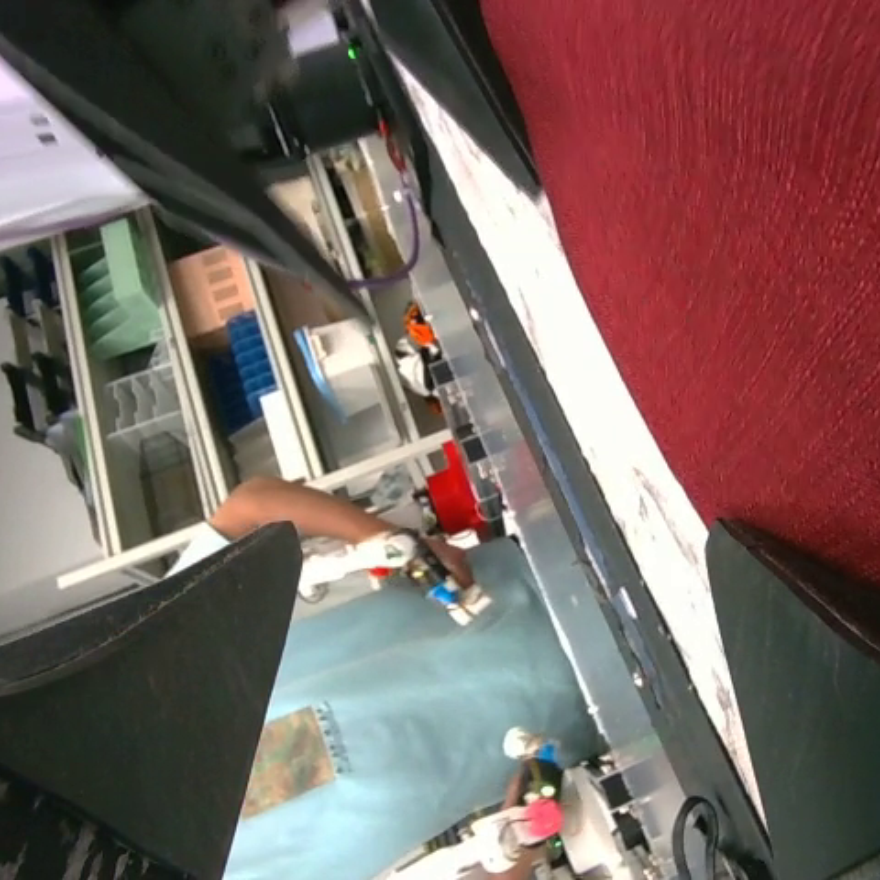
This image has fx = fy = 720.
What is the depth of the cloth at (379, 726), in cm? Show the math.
Actual size ≈ 33.5 cm
Edges: (326, 613), (431, 837)
Apparent size = sqrt((431 - 326)^2 + (837 - 613)^2) = 247 px
Depth = focal length * actual size / apparent size = 720 * 33.5 / 247 = 97.7 cm
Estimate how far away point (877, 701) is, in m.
0.078
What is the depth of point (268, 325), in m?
2.427
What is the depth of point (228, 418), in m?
2.499
